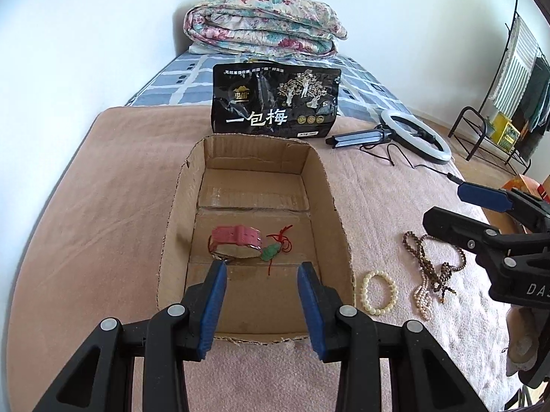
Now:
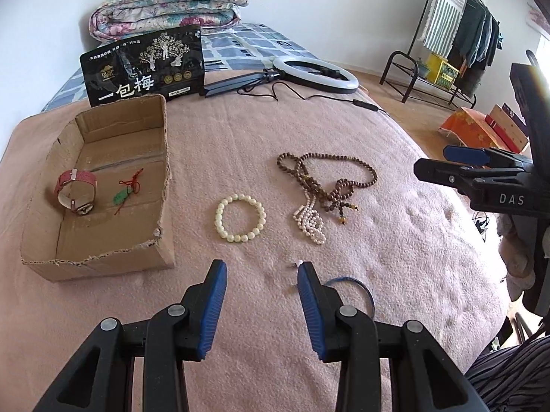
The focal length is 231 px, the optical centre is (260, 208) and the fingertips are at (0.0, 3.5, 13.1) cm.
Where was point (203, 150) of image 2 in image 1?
[343, 213]
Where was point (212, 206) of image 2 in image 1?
[357, 278]
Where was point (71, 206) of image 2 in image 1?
[218, 256]
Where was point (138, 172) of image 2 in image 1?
[287, 227]
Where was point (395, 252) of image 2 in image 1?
[468, 328]
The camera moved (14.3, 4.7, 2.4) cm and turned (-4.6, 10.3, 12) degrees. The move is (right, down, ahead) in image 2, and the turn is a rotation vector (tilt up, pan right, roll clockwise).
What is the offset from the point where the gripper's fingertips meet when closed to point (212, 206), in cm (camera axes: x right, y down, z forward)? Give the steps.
Match in image 1: (357, 278)
Lens distortion: too large to triangulate
Depth by eye ≈ 26.4 cm
Right of the camera ≈ -5.7 cm
Down from the camera ≈ -0.2 cm
Offset = (right, down, depth) - fingertips = (-5.7, -0.2, 26.4) - (0.0, 3.5, 13.1) = (-5.7, -3.7, 13.3) cm
Would closing now pinch that exact spot? no
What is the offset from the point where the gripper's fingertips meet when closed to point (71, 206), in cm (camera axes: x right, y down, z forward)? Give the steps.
Match in image 1: (218, 256)
Lens distortion: too large to triangulate
Depth by eye ≈ 21.5 cm
Right of the camera ≈ -23.7 cm
Down from the camera ≈ -0.3 cm
Offset = (right, down, depth) - fingertips = (-23.7, -0.3, 21.5) - (0.0, 3.5, 13.1) = (-23.7, -3.8, 8.4) cm
Would closing now pinch that exact spot? no
